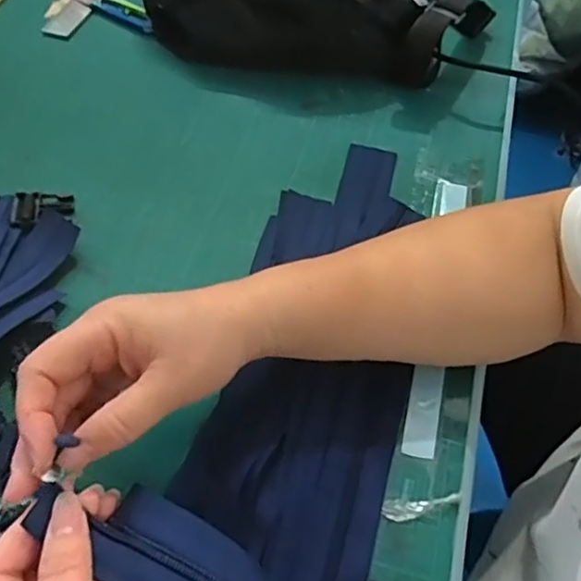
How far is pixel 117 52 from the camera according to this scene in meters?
0.541

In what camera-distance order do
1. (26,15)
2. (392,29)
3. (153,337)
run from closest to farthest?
(153,337) → (392,29) → (26,15)

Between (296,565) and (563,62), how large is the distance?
1.369 metres

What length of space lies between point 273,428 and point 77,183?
0.255 meters

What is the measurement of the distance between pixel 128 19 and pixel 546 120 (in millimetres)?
1197

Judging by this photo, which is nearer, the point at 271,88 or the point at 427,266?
the point at 427,266

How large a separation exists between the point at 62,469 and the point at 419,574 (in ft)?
0.632

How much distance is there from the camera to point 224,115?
1.643 ft

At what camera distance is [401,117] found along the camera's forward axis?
1.637 ft

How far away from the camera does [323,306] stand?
329 mm

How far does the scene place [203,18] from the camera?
1.664 ft

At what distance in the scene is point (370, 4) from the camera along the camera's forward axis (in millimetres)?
474

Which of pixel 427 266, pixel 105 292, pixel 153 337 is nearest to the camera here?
pixel 153 337

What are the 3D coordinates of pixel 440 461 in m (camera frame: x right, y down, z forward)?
(0.090, 0.100, 0.359)

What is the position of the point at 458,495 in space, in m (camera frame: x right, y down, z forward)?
(0.097, 0.115, 0.347)

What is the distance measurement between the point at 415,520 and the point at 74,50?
0.488 meters

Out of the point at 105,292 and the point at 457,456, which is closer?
the point at 457,456

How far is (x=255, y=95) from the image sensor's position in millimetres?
517

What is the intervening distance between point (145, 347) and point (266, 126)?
10.49 inches

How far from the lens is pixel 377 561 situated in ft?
1.105

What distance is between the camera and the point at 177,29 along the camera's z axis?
1.714 feet

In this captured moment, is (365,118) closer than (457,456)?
No

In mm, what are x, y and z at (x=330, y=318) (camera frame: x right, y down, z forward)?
(23, 15, 334)
